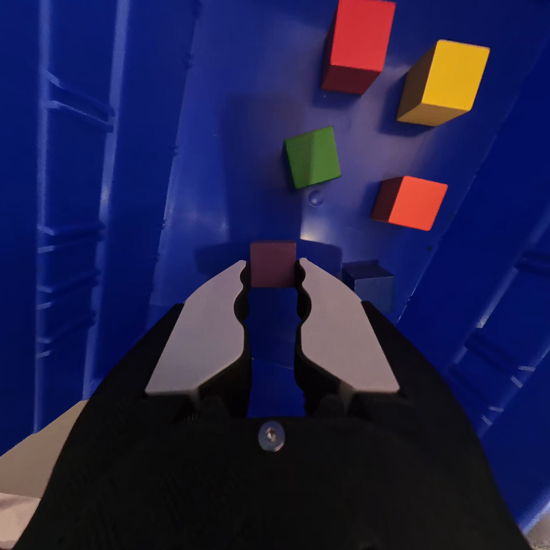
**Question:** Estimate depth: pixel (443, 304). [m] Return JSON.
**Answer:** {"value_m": 0.145}

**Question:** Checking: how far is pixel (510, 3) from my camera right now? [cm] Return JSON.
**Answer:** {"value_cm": 12.2}

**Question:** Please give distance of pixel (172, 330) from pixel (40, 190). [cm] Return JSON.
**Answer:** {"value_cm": 6.3}

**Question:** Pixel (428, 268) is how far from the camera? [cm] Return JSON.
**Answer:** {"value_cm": 16.2}

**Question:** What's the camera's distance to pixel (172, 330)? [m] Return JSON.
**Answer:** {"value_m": 0.082}

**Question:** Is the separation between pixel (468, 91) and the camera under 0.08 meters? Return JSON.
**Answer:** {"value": false}

